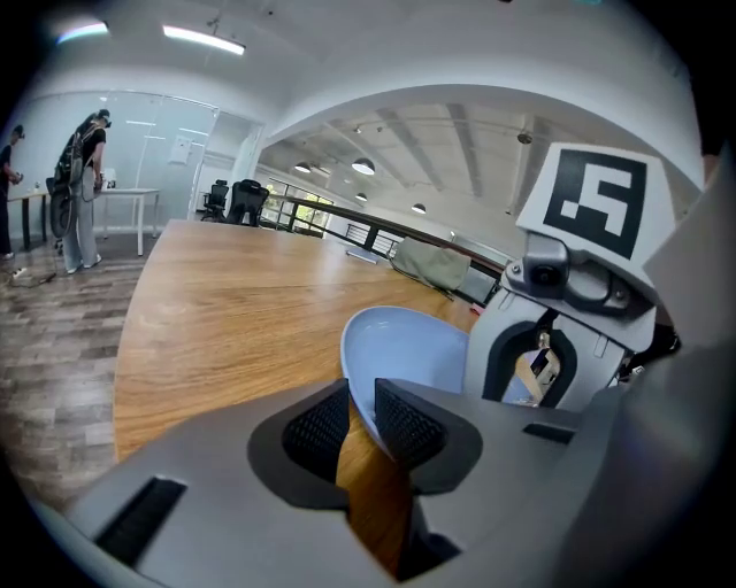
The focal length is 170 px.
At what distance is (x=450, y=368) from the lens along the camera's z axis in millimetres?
208

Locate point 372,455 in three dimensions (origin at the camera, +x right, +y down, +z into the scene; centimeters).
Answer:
(0.5, 10.9, 9.2)

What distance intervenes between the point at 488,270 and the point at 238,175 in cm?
430.6

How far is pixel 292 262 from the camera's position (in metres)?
0.391

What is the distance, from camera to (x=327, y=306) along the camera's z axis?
10.41 inches

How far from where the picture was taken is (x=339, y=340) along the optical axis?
19.9 cm

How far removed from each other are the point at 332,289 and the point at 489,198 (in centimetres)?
607.3

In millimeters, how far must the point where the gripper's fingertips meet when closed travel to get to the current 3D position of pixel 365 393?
45

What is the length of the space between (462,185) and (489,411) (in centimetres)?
594.5

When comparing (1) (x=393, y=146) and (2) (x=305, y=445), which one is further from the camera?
(1) (x=393, y=146)

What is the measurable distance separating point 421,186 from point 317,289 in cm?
619.7

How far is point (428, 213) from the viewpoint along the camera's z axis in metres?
5.184

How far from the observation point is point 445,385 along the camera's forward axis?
17.6 cm

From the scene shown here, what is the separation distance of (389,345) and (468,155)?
15.924 ft

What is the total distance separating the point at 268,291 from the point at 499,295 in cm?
27.7

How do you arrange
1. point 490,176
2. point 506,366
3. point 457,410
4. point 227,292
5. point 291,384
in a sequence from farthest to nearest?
1. point 490,176
2. point 227,292
3. point 291,384
4. point 506,366
5. point 457,410

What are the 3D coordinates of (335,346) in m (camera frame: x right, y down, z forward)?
(-0.033, 0.058, 0.187)

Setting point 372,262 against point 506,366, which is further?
point 372,262

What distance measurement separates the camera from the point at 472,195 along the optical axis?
446.1 centimetres

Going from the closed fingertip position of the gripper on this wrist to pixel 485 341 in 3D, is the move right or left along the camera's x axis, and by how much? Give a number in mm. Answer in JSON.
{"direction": "right", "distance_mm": 79}

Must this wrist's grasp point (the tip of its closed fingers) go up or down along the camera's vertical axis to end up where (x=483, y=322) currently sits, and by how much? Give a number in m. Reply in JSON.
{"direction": "up", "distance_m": 0.033}

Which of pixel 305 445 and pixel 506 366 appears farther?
pixel 506 366

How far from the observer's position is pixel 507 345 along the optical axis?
9.7 cm

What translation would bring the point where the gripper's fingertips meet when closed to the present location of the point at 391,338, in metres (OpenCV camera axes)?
(0.027, 0.005, 0.116)

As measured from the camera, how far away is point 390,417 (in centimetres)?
8.7

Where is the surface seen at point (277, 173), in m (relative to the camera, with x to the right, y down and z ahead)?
(-2.714, -3.761, 4.394)

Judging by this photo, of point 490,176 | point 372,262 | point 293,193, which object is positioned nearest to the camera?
point 372,262
